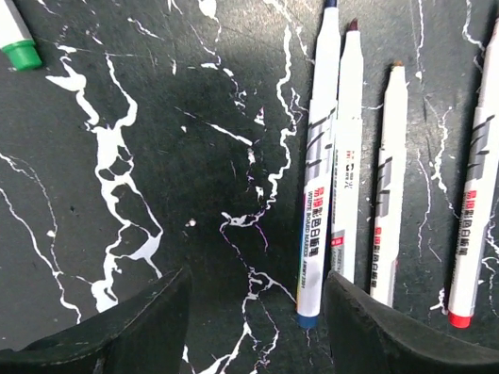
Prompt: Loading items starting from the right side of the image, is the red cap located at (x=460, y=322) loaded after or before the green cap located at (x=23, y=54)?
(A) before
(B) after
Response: A

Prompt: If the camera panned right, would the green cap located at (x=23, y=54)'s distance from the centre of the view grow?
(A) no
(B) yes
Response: B

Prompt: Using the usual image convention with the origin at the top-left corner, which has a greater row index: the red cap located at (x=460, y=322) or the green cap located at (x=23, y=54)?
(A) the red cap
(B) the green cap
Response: A

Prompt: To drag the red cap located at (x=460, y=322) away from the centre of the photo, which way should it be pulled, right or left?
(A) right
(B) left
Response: A

